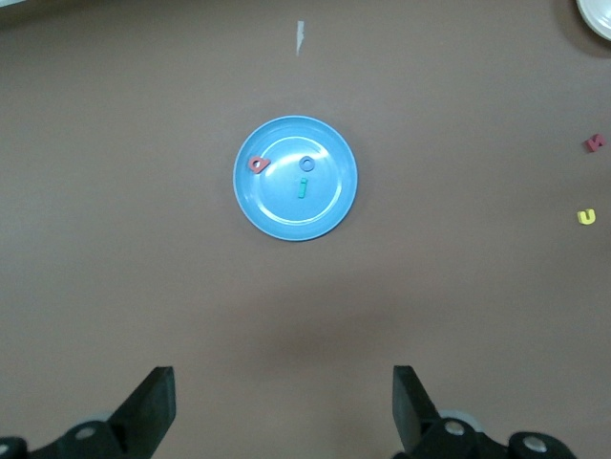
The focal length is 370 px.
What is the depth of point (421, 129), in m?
0.608
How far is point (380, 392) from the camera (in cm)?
65.3
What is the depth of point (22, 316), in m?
0.636
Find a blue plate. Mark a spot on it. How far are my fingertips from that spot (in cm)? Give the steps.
Where the fingertips would meet: at (285, 373), depth: about 16.4 cm
Blue plate: at (297, 215), depth: about 61.6 cm
Ahead = object depth - fingertip depth = 61.6 - 16.4 = 45.2 cm
Right of the fingertips: about -0.8 cm
Down from the fingertips: about -9.2 cm
Straight-line distance = sqrt(ahead^2 + right^2 + down^2) = sqrt(45.2^2 + (-0.8)^2 + (-9.2)^2) = 46.1 cm
